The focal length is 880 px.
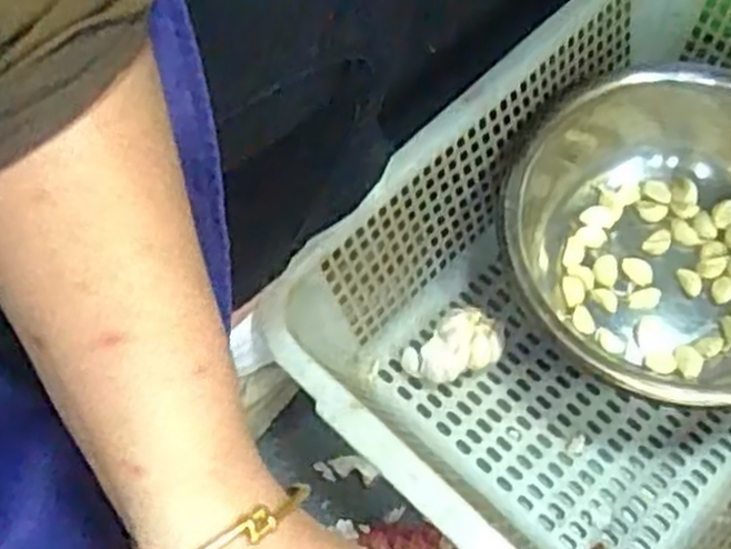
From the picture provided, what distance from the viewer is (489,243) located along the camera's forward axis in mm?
726

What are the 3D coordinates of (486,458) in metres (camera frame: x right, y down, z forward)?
(0.093, 0.142, 0.662)

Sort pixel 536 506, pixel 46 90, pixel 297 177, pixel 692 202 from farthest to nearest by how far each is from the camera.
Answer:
pixel 692 202, pixel 536 506, pixel 297 177, pixel 46 90

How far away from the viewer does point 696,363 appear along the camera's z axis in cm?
66.8

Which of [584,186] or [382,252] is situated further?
[584,186]

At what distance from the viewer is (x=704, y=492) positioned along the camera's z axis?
2.080 feet

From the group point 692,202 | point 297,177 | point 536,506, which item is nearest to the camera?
point 297,177

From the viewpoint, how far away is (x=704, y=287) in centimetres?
70.2

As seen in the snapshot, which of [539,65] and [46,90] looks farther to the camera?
[539,65]

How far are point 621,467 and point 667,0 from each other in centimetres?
38.2

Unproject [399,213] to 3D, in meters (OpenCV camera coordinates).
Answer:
(0.026, -0.044, 0.651)

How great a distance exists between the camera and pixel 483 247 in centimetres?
72.6

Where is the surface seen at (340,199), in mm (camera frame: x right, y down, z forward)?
(-14, -46, 556)

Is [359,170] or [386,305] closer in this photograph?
[359,170]

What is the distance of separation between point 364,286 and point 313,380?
0.123m

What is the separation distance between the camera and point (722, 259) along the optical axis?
70.6 centimetres

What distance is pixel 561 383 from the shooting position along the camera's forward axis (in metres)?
0.685

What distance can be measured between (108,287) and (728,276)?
57.1cm

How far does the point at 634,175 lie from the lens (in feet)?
2.412

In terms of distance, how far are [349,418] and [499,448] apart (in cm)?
17.1

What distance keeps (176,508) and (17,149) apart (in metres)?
0.112

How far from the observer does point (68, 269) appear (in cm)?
26.9

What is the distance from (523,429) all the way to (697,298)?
7.23 inches
